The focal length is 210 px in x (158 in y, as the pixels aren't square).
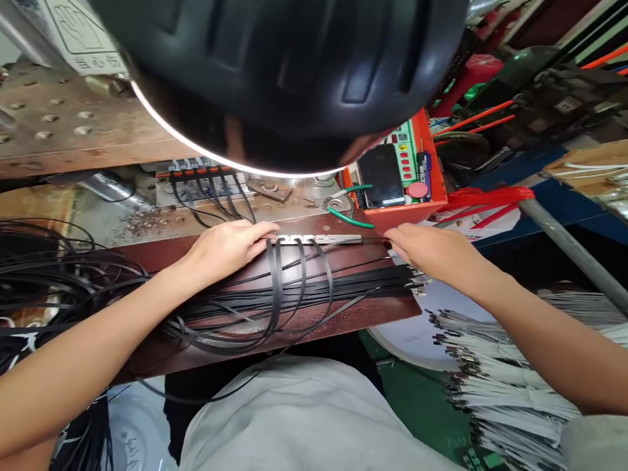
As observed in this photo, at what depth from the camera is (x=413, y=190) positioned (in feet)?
1.42

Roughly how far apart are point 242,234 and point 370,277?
0.663 ft

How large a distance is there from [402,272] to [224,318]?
0.874ft

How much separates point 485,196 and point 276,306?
486mm

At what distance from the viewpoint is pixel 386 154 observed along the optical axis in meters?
0.42

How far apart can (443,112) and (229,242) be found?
6.504 feet

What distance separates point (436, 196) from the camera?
1.515 ft

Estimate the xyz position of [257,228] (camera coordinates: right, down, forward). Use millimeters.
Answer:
(-65, -10, 230)

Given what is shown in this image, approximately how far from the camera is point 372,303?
29.5cm

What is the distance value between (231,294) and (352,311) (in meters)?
0.17

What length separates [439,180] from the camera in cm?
44.5

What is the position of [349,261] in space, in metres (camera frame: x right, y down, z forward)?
(0.053, 0.054, 0.322)

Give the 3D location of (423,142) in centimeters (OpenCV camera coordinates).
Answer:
(22.0, -25.2, 44.9)

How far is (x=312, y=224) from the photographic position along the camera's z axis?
1.127 ft

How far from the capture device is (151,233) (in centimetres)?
30.3

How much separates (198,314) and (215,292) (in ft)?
0.13

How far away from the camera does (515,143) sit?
596 millimetres

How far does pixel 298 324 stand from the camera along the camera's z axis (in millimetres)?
269

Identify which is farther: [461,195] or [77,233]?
[461,195]
